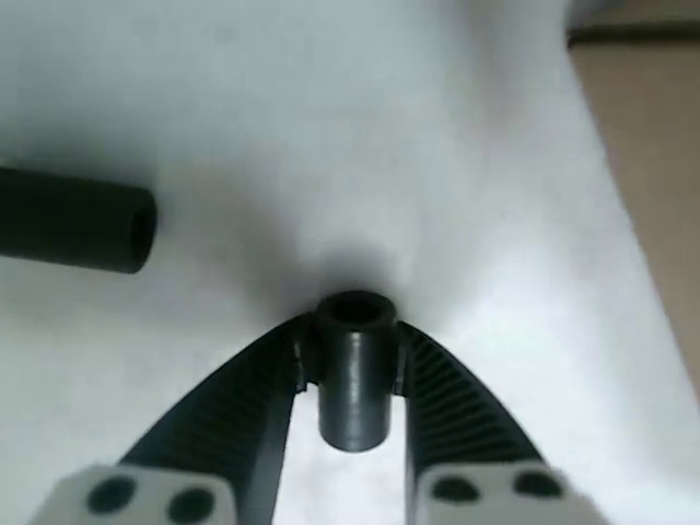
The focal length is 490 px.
How far off is the point at 287,67 from whoever took this picture (centimeters)? Number only.
Answer: 8.8
Let me know the depth of the short black cylindrical sleeve near 356,377. (in centimeters) Number only.
Answer: 10.8
Find the distance between the white tabletop near 329,109 and the camera. (in centimeters) Number only.
Answer: 9.1
